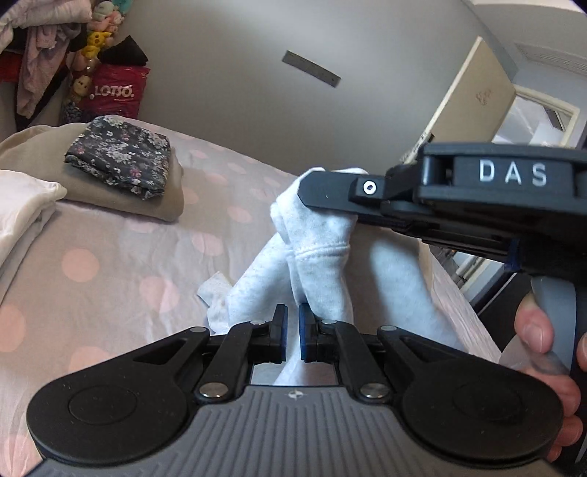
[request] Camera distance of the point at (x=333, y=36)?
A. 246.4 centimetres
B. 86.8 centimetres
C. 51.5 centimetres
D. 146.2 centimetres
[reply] D
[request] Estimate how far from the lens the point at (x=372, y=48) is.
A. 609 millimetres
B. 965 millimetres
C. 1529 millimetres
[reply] C
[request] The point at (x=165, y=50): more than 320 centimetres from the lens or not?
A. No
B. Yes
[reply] A
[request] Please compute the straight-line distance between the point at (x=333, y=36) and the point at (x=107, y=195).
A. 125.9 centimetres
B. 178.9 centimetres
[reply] B
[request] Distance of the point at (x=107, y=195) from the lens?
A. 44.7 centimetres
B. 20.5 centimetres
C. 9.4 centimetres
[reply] A
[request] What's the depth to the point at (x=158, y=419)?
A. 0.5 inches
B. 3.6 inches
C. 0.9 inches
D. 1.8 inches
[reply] D
